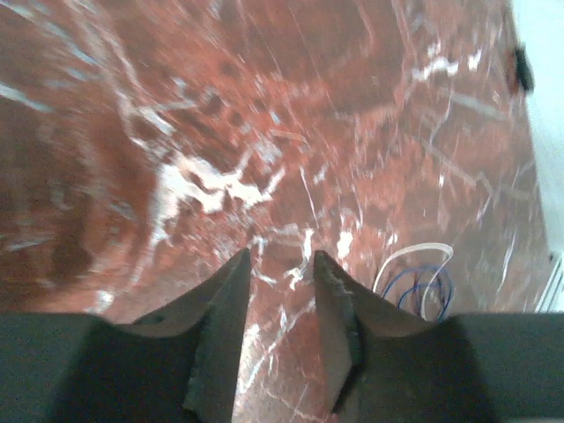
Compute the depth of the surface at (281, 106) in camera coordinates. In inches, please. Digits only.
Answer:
8.8
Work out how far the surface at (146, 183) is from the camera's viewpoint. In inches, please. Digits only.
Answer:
6.5
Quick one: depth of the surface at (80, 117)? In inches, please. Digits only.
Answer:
5.8
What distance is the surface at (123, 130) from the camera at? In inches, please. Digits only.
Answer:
6.3
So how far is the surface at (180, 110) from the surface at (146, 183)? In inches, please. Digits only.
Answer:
1.7
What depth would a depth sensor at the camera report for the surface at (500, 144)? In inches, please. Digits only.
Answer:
19.0
